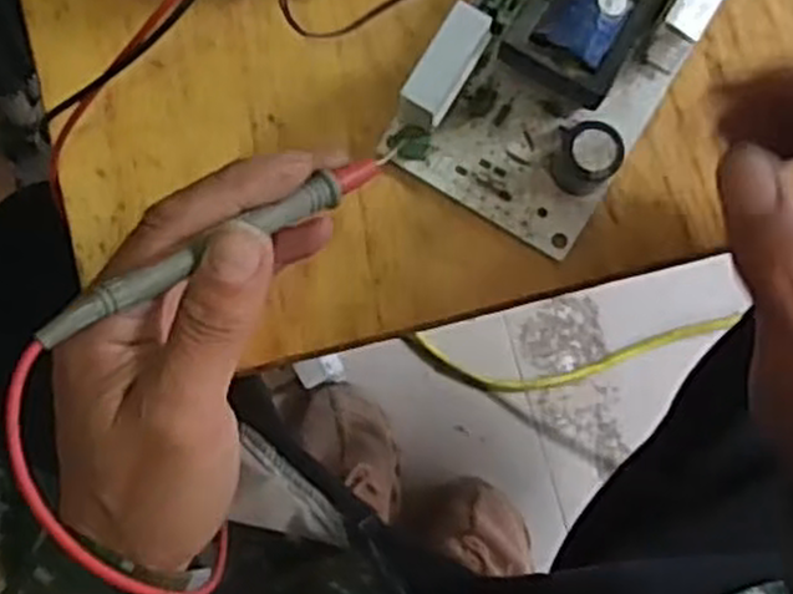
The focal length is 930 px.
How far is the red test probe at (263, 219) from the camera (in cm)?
29.8
